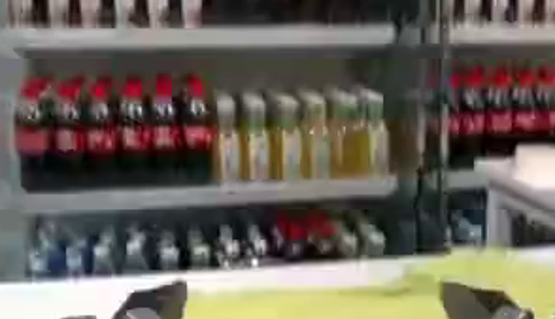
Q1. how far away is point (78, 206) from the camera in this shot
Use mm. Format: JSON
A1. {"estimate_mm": 1388}

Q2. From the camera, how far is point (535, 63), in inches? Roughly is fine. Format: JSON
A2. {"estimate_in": 72}

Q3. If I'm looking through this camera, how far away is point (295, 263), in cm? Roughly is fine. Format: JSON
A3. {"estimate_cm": 148}

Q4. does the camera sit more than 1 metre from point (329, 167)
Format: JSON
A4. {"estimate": true}

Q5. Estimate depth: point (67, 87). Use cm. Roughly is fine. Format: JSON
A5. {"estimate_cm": 143}

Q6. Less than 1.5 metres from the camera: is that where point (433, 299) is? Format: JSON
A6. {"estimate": true}

